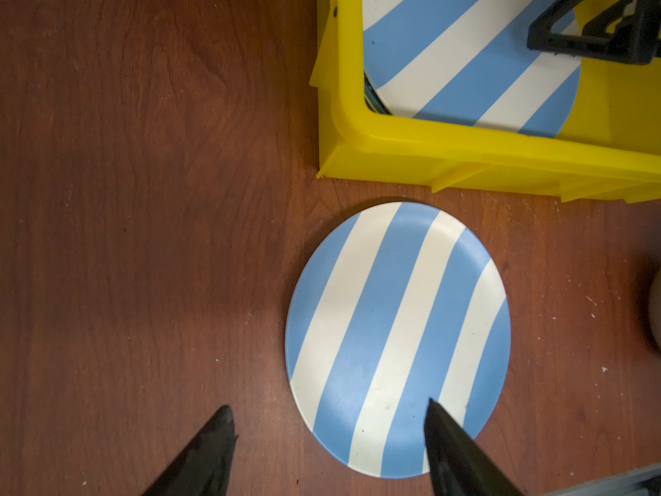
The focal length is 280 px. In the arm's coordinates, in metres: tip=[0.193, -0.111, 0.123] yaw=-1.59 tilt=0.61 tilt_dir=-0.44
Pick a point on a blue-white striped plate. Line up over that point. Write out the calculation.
Blue-white striped plate: pixel (400, 327)
Spot straight below the gripper: (285, 346)
Offset right in the image ≈ 0.094 m
Offset up in the image ≈ 0.008 m
Image right, in the arm's axes = (cos(yaw), sin(yaw)) = (cos(-1.59), sin(-1.59)) = (-0.019, -1.000)
Image up, in the arm's axes = (-sin(yaw), cos(yaw)) = (1.000, -0.019)
Move = offset right · image right + offset up · image up = 0.094 · (-0.019, -1.000) + 0.008 · (1.000, -0.019) = (0.006, -0.094) m
Goal = tip + move = (0.193, -0.111) + (0.006, -0.094) = (0.199, -0.205) m
Length of the move = √(0.006² + (-0.094)²) = 0.094 m
Already lined up (within 0.02 m)? 0.094 ≥ 0.02, so no
